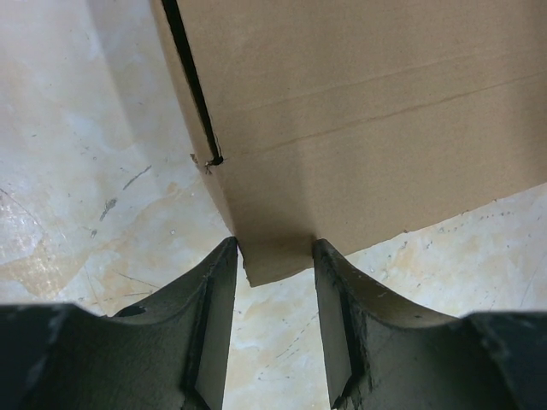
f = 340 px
To be level with the dark slit seen at <193, 81>, the gripper must still advance 3.6 cm.
Measured against the claw, the dark slit seen at <193, 81> lies left.
